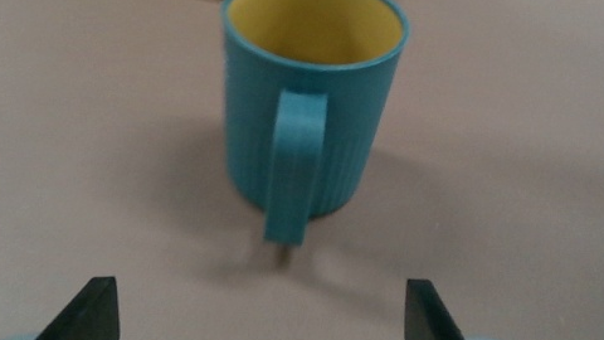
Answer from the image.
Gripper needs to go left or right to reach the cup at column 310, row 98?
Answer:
right
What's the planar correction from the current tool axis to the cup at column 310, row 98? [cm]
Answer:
1.7 to the right and 6.9 up
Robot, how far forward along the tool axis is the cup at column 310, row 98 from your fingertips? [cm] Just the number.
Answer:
3.5
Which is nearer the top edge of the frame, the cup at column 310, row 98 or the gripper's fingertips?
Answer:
the cup at column 310, row 98
